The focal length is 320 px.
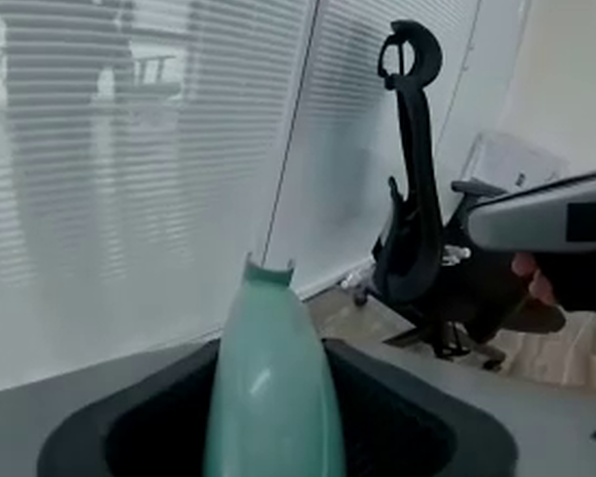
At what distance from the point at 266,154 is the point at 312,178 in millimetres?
235

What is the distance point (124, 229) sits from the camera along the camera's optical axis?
0.70 metres

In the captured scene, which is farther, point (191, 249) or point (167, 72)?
point (191, 249)

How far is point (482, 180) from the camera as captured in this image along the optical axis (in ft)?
7.34

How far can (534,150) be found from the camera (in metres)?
2.14

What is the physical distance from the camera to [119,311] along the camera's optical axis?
2.679ft

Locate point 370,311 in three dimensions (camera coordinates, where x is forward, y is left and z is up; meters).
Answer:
(1.448, -0.320, -0.328)

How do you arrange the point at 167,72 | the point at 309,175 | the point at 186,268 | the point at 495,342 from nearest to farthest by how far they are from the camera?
the point at 167,72 → the point at 186,268 → the point at 309,175 → the point at 495,342

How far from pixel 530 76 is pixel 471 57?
1250mm

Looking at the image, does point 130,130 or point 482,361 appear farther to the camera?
point 482,361

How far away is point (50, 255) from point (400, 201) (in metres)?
0.95

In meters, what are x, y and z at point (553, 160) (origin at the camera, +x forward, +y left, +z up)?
(2.051, -1.903, 0.504)

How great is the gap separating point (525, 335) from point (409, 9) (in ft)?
5.27

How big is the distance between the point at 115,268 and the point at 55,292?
15.5cm

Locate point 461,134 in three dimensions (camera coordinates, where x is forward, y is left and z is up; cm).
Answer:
(188.7, -104.1, 62.5)

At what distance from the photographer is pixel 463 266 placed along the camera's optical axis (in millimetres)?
1032

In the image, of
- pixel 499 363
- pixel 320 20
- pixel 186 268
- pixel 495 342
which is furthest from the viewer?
pixel 495 342

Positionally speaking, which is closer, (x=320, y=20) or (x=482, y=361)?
(x=320, y=20)

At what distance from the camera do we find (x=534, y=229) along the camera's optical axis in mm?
154

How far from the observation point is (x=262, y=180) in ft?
3.02

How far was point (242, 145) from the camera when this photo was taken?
80.5cm

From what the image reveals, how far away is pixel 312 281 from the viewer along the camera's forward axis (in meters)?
1.45

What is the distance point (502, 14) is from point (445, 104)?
85.1 centimetres
